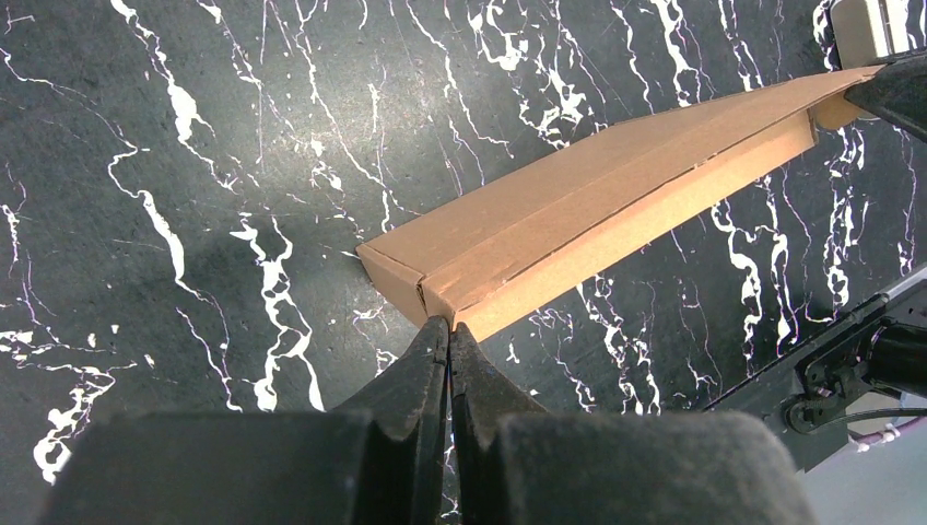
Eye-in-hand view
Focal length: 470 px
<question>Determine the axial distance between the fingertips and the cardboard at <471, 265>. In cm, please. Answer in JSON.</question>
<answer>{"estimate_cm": 2.6}</answer>
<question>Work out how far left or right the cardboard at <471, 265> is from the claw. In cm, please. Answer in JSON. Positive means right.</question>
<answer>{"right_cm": 0.8}</answer>
